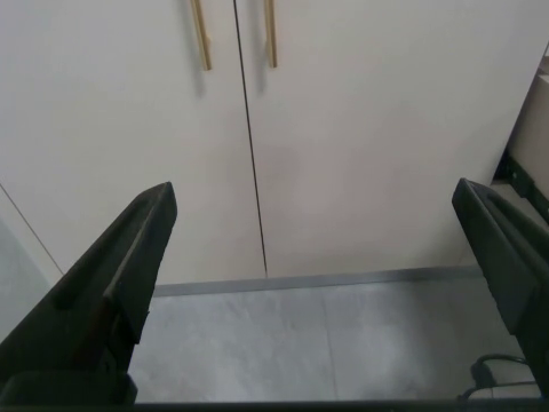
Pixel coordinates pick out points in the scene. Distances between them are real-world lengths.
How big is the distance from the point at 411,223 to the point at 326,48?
0.36m

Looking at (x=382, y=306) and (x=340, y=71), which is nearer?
(x=340, y=71)

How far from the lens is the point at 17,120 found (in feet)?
1.64

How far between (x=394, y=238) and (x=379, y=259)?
0.199 ft

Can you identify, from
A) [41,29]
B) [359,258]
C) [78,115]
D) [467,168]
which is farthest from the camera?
[359,258]

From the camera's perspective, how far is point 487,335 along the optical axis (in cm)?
74.5

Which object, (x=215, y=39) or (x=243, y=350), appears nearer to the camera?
(x=215, y=39)

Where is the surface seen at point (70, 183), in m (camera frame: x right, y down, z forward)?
(-0.309, -0.034, 0.568)

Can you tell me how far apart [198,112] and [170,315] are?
0.49 m

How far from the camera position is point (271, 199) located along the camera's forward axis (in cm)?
61.2

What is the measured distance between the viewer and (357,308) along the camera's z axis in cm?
79.9

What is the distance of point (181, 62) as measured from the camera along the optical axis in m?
0.46

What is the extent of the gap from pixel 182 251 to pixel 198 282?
0.497 feet

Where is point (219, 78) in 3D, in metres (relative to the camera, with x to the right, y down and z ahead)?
(-0.070, -0.162, 0.474)

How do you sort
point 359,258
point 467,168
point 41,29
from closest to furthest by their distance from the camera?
point 41,29 → point 467,168 → point 359,258

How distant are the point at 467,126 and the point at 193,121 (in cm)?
40.1

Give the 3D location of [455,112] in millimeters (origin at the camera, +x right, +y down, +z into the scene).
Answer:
(263, -135, 524)

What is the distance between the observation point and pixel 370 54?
463 millimetres

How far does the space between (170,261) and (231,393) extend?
10.83 inches

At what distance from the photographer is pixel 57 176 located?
22.02 inches

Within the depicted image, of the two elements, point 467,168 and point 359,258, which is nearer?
point 467,168

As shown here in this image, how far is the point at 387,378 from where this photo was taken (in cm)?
69.7

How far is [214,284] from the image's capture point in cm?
80.4
